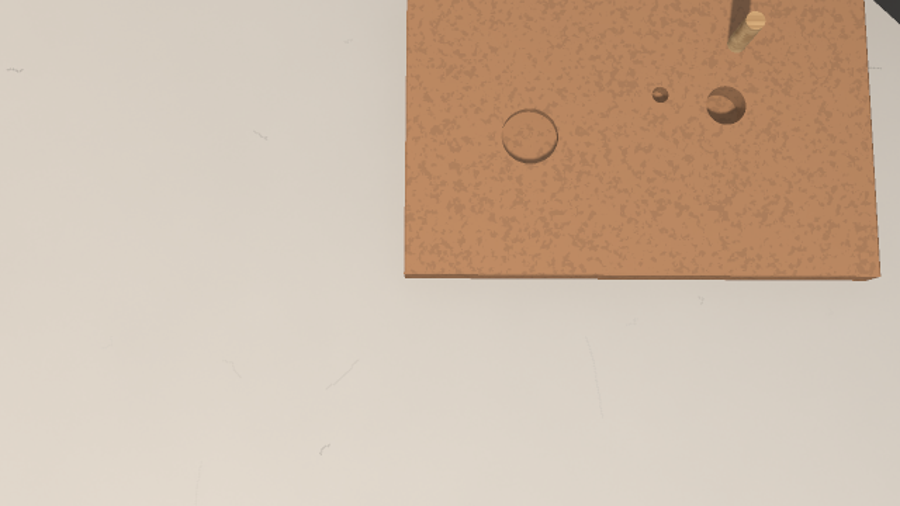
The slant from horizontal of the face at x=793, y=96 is 0°.
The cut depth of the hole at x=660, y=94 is 0.5 centimetres.
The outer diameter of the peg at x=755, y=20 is 0.5 centimetres.
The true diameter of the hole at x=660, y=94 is 0.4 centimetres.
